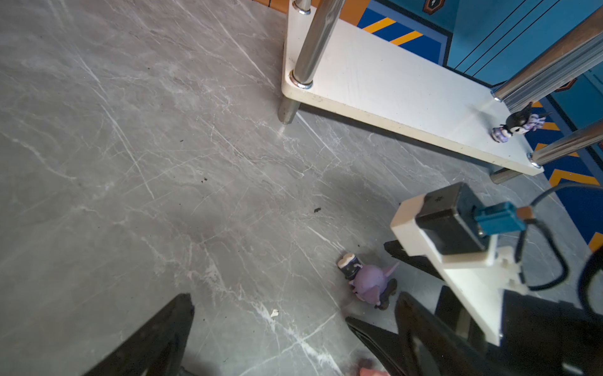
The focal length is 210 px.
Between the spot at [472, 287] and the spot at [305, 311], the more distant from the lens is the spot at [305, 311].
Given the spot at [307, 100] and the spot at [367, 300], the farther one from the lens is the spot at [307, 100].
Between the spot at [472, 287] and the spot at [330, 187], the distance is 17.4 centimetres.
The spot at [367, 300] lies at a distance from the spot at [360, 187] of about 14.2 centimetres.
